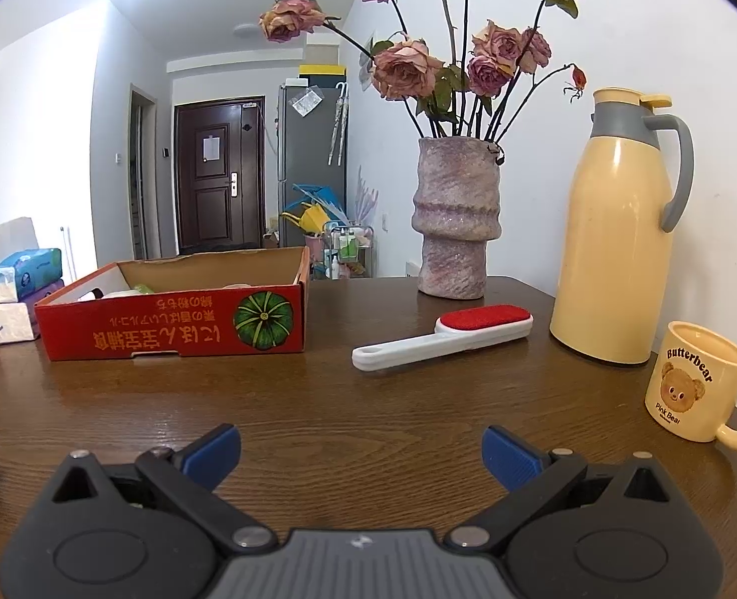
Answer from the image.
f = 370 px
Find the real distance, not the image one, between the surface at (x=110, y=317) and the surface at (x=391, y=200). Use centimeters. Just the number. 161
Depth of the surface at (x=167, y=209) from the viewer? Use centimeters. Just the number. 397
Camera-to-surface at (x=247, y=495) range? Use centimeters. Just the number. 18
Tell me how far into the scene the surface at (x=110, y=317) sits, measured from the camera. Use centimeters. Just the number. 32
Find the distance between the surface at (x=381, y=176) and the camera. Use centimeters. Just the number. 194
